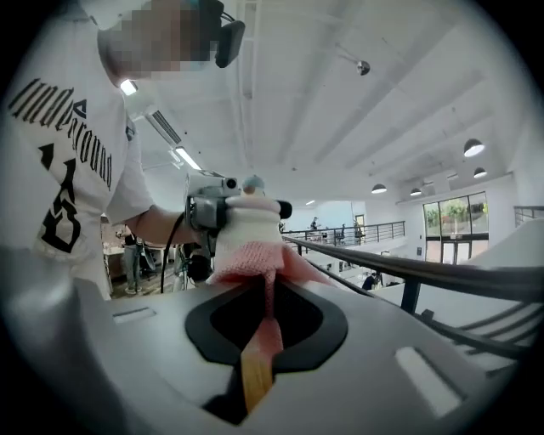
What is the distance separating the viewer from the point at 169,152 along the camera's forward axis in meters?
2.20

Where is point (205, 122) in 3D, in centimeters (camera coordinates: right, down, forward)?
(-148.7, -205.8, 229.8)

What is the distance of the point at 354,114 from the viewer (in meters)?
2.31

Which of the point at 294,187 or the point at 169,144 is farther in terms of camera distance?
the point at 294,187

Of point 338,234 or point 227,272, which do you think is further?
point 338,234

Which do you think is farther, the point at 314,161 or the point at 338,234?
the point at 338,234

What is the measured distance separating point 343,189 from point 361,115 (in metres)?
2.96

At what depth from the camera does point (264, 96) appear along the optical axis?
1932 mm

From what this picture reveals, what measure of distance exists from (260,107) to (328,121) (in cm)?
172.2

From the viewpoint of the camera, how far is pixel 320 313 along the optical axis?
0.06 metres

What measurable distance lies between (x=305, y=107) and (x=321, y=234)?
451.2 cm

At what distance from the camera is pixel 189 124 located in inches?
87.48

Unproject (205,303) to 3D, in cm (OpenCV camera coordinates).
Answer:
(-3.9, 5.2, 6.2)

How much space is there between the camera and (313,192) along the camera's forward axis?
4.75 metres

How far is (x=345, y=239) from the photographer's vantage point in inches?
202.88

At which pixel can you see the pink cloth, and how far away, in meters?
(254, 256), 0.103 meters

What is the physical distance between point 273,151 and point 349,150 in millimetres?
2604

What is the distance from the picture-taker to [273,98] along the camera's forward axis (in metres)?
1.99
